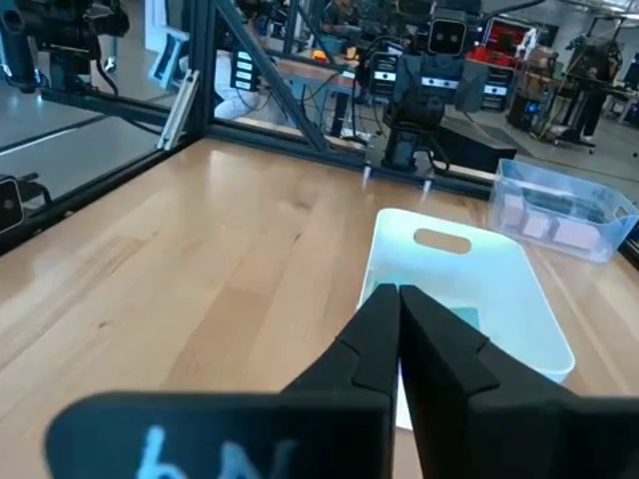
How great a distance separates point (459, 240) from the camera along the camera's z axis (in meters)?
0.431

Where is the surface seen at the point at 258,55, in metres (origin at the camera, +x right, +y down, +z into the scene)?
(-0.101, -0.313, 0.734)

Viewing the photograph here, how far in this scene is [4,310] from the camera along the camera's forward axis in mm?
342

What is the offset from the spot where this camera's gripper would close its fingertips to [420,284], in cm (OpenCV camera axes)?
(8.9, 2.9, 34.4)

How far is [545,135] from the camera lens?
456.9 centimetres

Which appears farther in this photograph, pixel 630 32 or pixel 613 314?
pixel 630 32

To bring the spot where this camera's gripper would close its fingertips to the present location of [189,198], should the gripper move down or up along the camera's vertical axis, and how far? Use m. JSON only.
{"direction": "up", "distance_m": 0.071}

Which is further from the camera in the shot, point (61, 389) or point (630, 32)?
point (630, 32)

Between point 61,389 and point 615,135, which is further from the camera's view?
point 615,135

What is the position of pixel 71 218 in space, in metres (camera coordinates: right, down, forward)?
(-0.264, -0.022, 0.476)

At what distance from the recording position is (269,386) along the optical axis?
0.312 meters

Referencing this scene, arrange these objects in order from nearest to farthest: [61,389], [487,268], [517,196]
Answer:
[61,389]
[487,268]
[517,196]

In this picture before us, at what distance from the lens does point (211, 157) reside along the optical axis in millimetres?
709

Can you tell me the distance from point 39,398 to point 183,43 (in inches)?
25.12

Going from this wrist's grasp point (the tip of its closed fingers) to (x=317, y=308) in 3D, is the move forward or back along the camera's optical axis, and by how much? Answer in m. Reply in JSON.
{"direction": "forward", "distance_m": 0.295}

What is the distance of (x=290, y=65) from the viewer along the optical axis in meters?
1.945

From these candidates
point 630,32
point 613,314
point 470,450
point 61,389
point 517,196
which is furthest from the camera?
point 630,32

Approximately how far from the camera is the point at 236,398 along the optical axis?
0.036 metres

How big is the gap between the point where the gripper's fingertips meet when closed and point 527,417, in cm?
6.6

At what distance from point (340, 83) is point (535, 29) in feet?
11.278

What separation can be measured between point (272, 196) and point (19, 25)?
1.735 ft

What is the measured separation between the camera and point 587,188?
724mm

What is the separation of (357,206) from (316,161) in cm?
18.1

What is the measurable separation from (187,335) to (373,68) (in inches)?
16.76

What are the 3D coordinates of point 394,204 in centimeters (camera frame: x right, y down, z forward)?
(11.9, -5.5, 66.4)

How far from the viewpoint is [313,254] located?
0.488m
